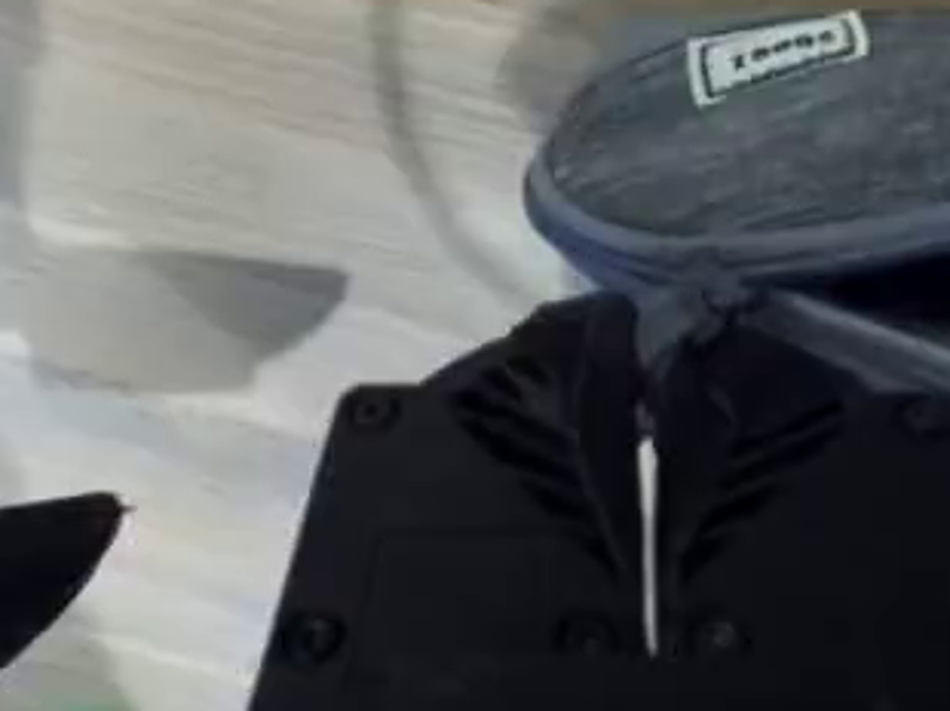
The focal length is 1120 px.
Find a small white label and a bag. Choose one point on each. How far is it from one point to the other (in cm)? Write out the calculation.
Small white label: pixel (740, 59), depth ≈ 23.7 cm
Bag: pixel (789, 151), depth ≈ 21.3 cm
Gap in the image plane ≈ 2.3 cm
Depth gap = 23.7 - 21.3 = 2.4 cm
Total distance = sqrt(gap in the image plane^2 + depth gap^2) = sqrt(2.3^2 + 2.4^2) = 3.3 cm
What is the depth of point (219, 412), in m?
0.326
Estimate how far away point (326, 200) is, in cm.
30.1
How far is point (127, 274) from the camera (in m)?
0.313
